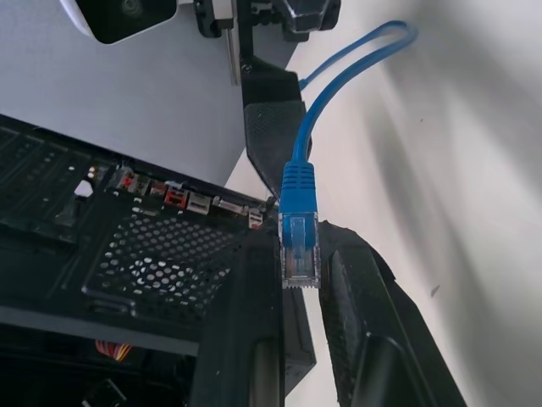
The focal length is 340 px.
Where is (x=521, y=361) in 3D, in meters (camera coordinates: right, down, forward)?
(0.086, 0.054, 0.114)

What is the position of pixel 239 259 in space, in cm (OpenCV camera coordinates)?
(-0.7, 1.2, 7.4)

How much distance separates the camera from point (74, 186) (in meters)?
0.271

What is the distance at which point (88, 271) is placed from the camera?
214 mm

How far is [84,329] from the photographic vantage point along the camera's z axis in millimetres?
189

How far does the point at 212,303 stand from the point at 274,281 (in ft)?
0.042

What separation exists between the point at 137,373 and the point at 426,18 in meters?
0.486

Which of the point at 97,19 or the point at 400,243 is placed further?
the point at 400,243

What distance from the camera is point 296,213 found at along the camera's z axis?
0.088 metres

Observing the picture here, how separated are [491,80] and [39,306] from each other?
10.44 inches

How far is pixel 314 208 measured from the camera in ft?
0.298

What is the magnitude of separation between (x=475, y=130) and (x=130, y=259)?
0.736 feet

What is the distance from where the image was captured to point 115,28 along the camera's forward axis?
5.20 inches

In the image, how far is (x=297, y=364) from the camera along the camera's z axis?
22.6cm

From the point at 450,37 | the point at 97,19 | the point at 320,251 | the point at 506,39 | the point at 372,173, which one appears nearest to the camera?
the point at 320,251

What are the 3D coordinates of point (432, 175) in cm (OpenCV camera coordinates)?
(8.7, -1.7, 17.9)

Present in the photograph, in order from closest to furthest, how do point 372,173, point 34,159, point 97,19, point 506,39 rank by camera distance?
point 97,19 < point 506,39 < point 372,173 < point 34,159

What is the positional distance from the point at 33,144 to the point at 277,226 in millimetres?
295

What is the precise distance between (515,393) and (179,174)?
309mm

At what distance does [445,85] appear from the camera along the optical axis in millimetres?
190

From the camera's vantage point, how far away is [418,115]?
0.204 m

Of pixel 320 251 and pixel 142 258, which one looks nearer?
pixel 320 251

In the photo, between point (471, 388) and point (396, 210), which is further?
point (396, 210)
